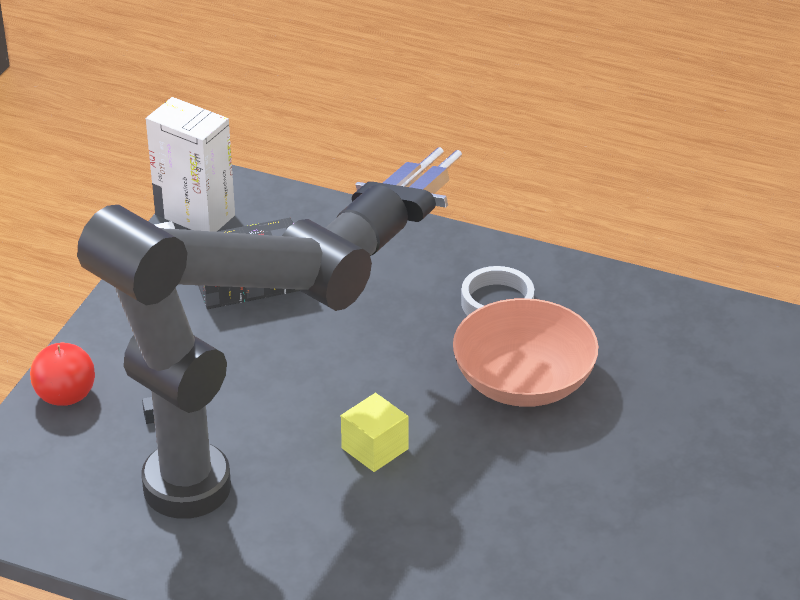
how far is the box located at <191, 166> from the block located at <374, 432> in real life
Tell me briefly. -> Roughly 1.7 ft in a straight line.
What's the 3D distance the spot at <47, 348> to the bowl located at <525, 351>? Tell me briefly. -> Straight line: 1.9 ft.
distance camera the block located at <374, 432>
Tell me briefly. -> 8.2 ft from the camera.
